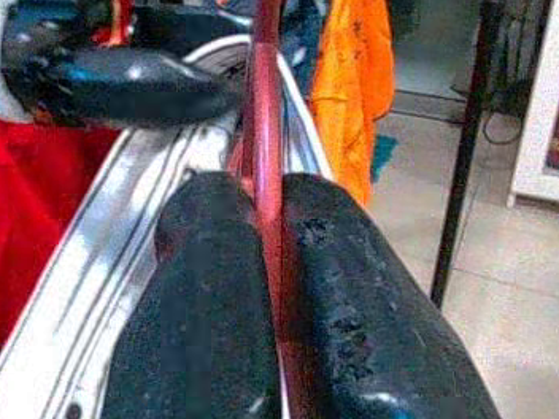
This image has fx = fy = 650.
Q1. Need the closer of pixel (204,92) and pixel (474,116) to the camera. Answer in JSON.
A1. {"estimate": "pixel (204,92)"}

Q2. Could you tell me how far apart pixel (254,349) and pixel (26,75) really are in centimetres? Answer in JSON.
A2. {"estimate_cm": 23}

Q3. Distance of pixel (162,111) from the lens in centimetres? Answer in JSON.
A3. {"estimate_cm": 24}

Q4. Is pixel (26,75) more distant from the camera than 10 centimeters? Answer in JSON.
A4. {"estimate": true}

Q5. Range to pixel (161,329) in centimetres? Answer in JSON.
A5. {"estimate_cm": 7}

